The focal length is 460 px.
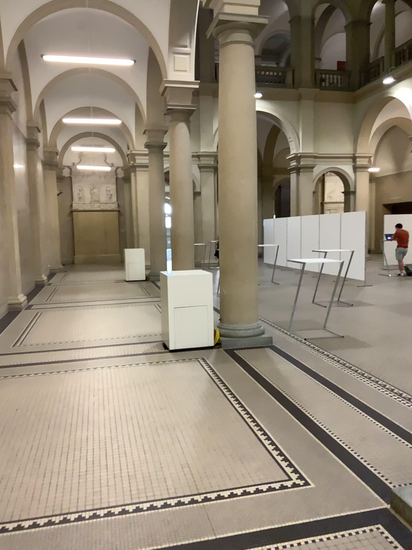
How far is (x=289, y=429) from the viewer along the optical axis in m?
3.54

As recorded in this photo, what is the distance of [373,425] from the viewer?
356 centimetres

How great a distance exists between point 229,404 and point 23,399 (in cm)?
190

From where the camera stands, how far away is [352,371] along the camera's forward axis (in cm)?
482

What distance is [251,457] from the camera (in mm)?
3133

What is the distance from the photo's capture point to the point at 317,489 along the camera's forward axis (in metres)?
2.73

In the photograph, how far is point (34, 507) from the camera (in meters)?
2.63

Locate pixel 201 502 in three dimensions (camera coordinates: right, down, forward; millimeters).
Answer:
(-19, 1339, 2629)

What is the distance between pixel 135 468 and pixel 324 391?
2038mm

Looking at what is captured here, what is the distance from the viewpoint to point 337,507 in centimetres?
255

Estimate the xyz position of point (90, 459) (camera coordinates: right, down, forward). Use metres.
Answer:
(-0.79, 1.30, 3.13)

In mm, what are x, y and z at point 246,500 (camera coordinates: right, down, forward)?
(240, 1332, 2641)

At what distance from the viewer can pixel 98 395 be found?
4.32 metres

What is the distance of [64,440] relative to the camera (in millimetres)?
3424
